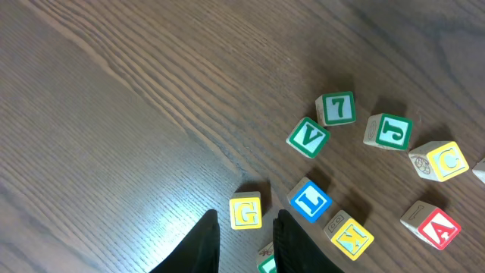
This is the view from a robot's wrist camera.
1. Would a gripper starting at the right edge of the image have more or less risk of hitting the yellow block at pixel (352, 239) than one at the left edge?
more
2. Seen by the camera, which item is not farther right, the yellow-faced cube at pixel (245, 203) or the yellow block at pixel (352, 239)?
the yellow-faced cube
